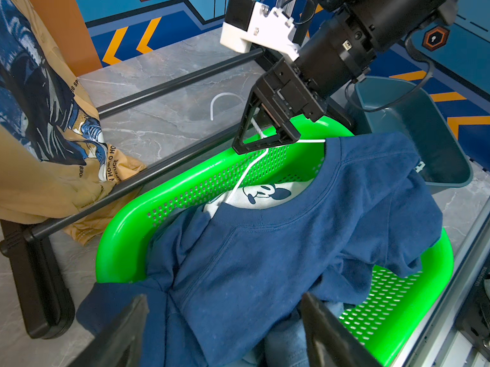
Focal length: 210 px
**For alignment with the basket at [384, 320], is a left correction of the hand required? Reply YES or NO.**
NO

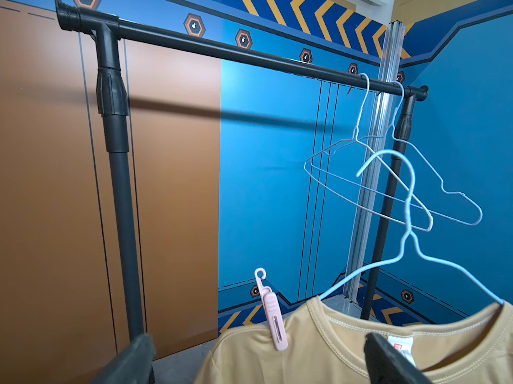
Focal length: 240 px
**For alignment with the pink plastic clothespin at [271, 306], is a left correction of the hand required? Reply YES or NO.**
NO

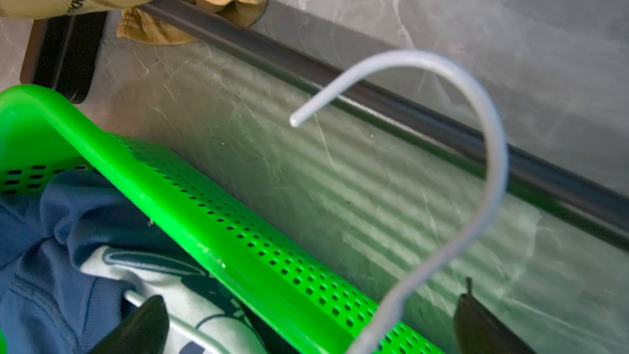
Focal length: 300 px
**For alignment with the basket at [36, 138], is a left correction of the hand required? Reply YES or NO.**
YES

